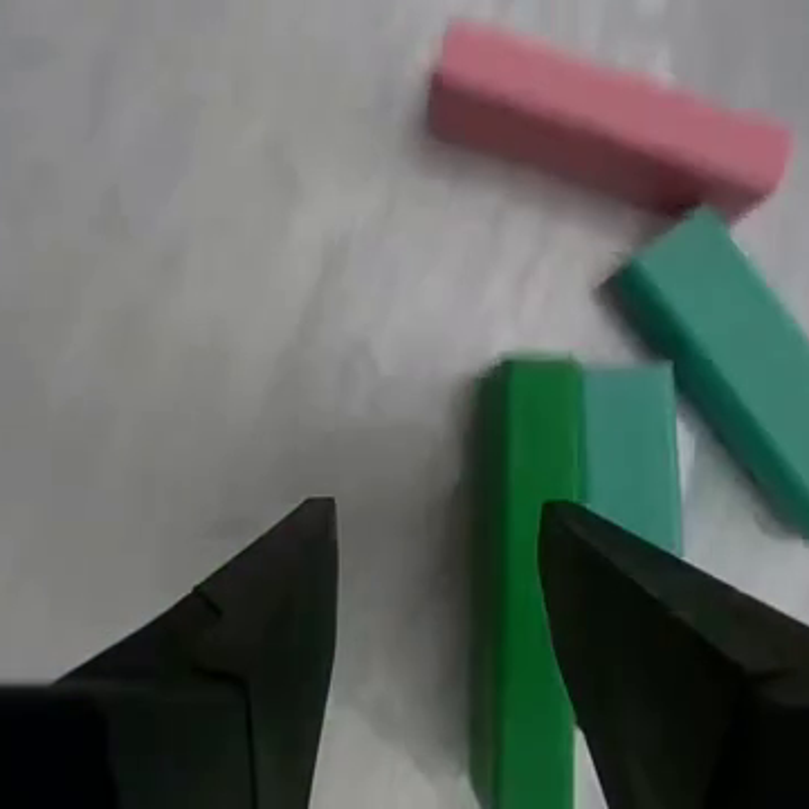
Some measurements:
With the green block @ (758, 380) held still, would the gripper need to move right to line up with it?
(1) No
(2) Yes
(2) Yes

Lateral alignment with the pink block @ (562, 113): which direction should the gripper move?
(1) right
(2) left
(1) right

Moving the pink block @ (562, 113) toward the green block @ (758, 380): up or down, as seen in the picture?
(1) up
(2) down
(2) down

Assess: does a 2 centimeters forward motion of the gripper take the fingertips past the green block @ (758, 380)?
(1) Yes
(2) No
(2) No

